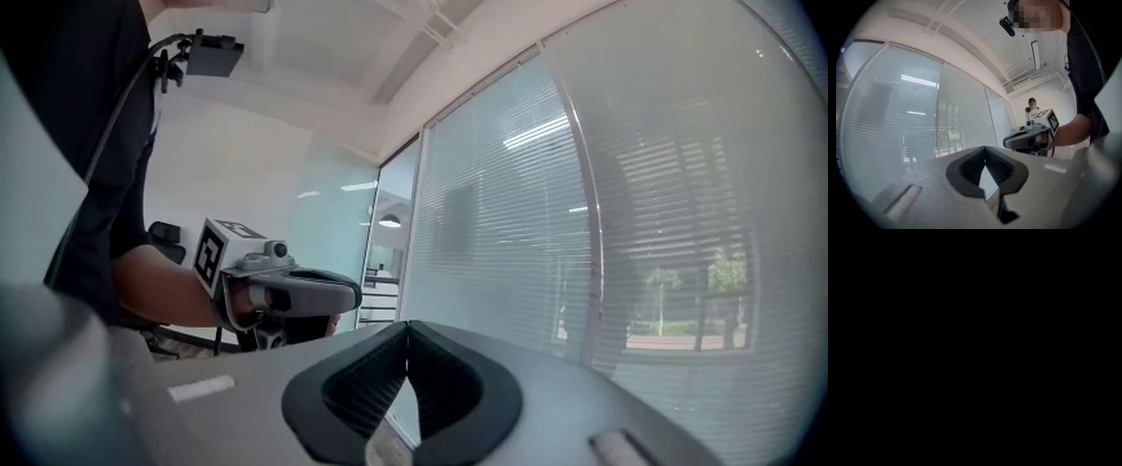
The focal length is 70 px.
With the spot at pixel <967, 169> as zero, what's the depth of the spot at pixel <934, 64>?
0.69 m
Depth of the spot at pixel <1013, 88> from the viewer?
2.92 m
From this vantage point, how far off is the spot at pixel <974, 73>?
1.44 m
